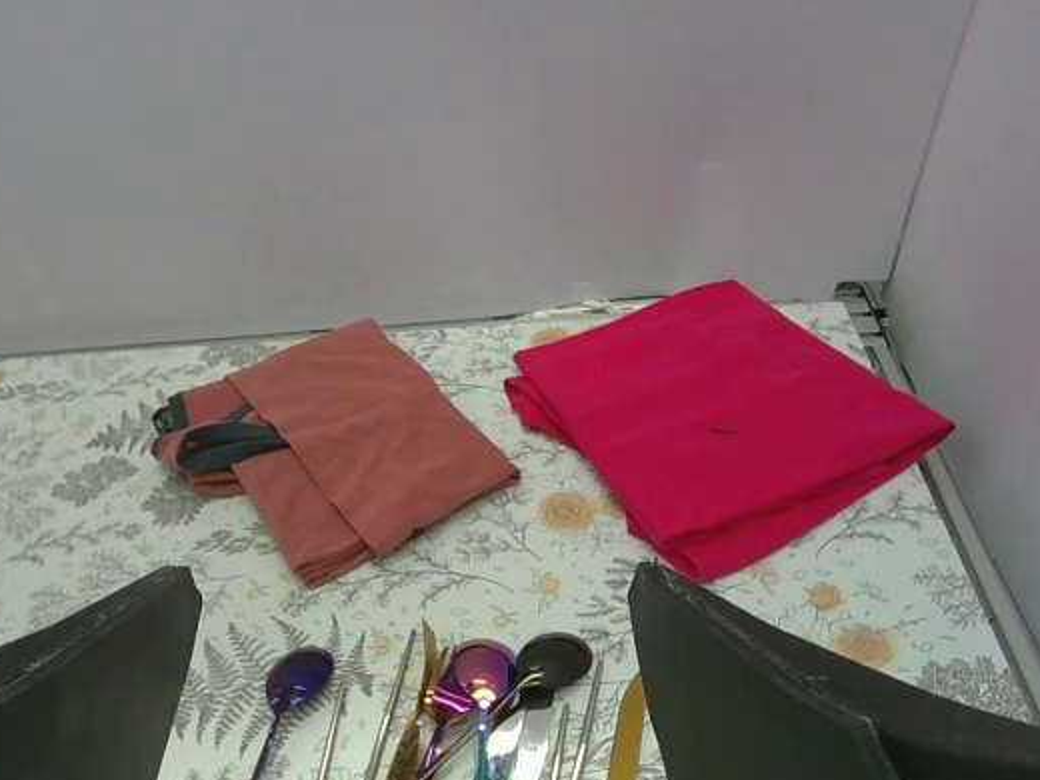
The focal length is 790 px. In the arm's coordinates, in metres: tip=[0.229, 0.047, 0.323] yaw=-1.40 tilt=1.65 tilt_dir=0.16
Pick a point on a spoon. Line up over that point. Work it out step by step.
Spoon: at (301, 675)
Going straight down, the gripper lands: below the image
Offset right in the image ≈ -0.125 m
Offset up in the image ≈ 0.168 m
Image right, in the arm's axes = (cos(yaw), sin(yaw)) = (cos(-1.40), sin(-1.40)) = (0.170, -0.985)
Image up, in the arm's axes = (-sin(yaw), cos(yaw)) = (0.985, 0.170)
Move = offset right × image right + offset up × image up = -0.125 × (0.170, -0.985) + 0.168 × (0.985, 0.170) = (0.144, 0.152) m
New position = tip + move = (0.229, 0.047) + (0.144, 0.152) = (0.373, 0.199) m
Length of the move = √(0.144² + 0.152²) = 0.209 m
Lined up to begin with (within 0.02 m)? 0.209 ≥ 0.02, so no
